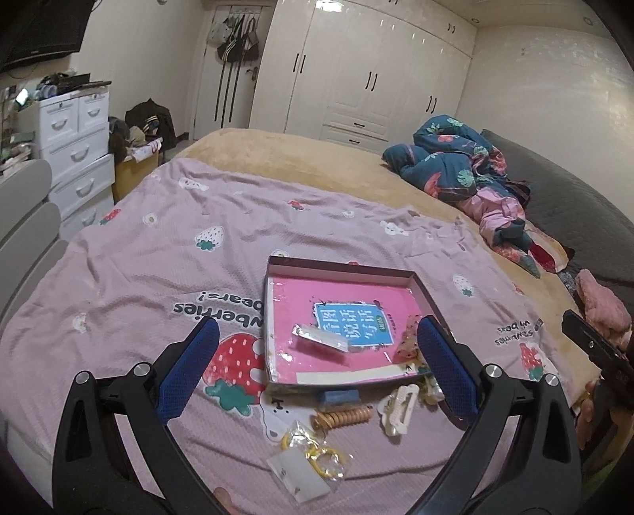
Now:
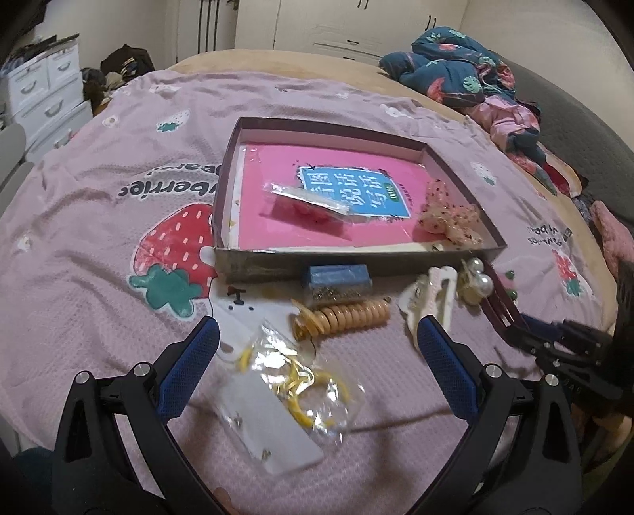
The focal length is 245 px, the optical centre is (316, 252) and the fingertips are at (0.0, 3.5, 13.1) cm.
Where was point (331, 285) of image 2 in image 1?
[336, 402]
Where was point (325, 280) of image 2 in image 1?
[333, 399]
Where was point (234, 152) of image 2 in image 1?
[267, 291]
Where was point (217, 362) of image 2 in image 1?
[267, 441]
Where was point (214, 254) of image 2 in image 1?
[260, 375]
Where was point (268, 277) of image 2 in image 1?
[296, 393]
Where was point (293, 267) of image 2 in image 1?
[313, 389]
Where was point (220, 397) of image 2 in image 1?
[272, 461]
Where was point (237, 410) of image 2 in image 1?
[282, 467]
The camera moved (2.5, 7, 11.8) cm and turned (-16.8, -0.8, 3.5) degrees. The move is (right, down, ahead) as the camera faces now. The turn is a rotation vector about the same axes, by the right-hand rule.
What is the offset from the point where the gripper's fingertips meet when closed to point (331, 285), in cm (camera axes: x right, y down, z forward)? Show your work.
Match in image 1: (336, 402)
Lens distortion: too large to triangulate
Depth: about 15.9 cm
Right of the camera = (x - centre x) * depth / focal length = (331 - 316) * 15.9 / 245 = 1.0 cm
Down from the camera = (y - centre y) * depth / focal length = (285 - 252) * 15.9 / 245 = 2.1 cm
Offset = (right, down, depth) - fingertips = (1.0, 2.1, 15.9) - (0.0, 3.5, 13.1) = (1.0, -1.4, 2.8) cm
Is that point where the fingertips would close? no
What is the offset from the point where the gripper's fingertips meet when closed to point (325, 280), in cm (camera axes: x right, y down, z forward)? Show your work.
Match in image 1: (333, 399)
Lens distortion: too large to triangulate
Depth: about 15.9 cm
Right of the camera = (x - centre x) * depth / focal length = (325 - 316) * 15.9 / 245 = 0.6 cm
Down from the camera = (y - centre y) * depth / focal length = (280 - 252) * 15.9 / 245 = 1.8 cm
Offset = (right, down, depth) - fingertips = (0.6, 1.8, 15.9) - (0.0, 3.5, 13.1) = (0.6, -1.7, 2.8) cm
Is that point where the fingertips would close? no
